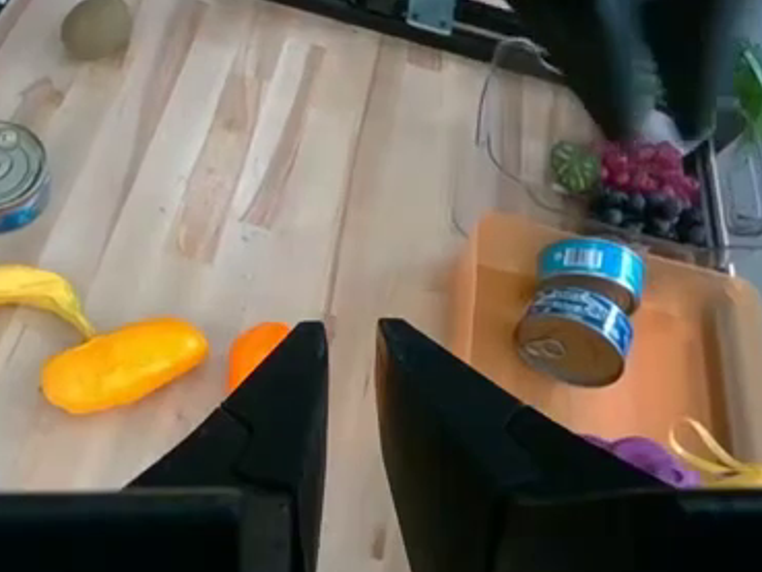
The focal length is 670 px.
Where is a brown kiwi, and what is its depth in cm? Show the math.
Pixel: (100, 23)
Endpoints: (63, 36), (130, 17)
Size in the image = √((130 - 63)² + (36 - 17)²) = 70 px
Actual size ≈ 6.5 cm
Depth = focal length × actual size / size in the image = 670 × 6.5 / 70 = 62.2 cm
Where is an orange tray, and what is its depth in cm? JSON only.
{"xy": [701, 374], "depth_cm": 58.6}
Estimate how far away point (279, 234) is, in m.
0.587
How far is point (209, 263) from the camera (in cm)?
56.1
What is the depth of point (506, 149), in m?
0.683
